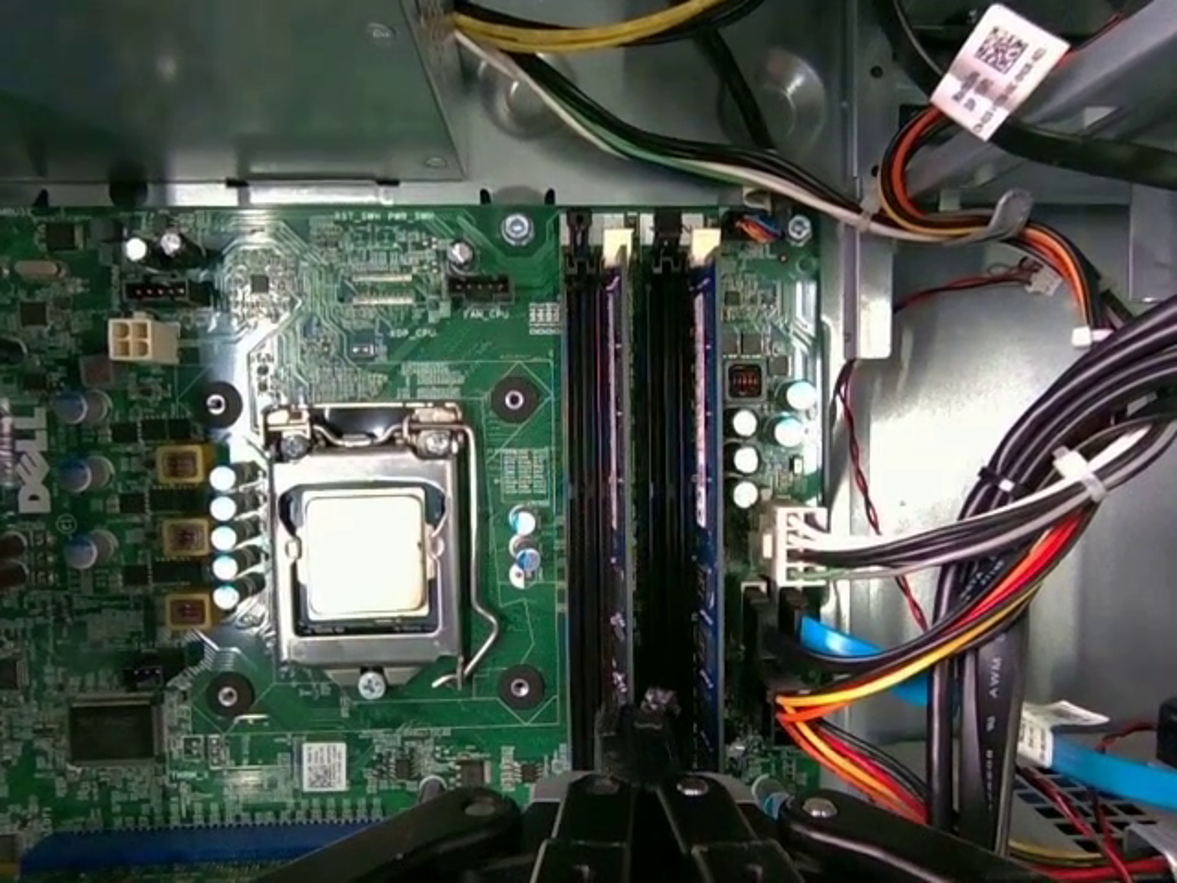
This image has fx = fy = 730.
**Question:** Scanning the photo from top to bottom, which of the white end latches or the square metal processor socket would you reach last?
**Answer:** the square metal processor socket

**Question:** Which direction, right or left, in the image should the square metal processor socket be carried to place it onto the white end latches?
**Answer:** right

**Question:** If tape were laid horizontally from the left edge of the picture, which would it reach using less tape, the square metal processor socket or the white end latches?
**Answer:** the square metal processor socket

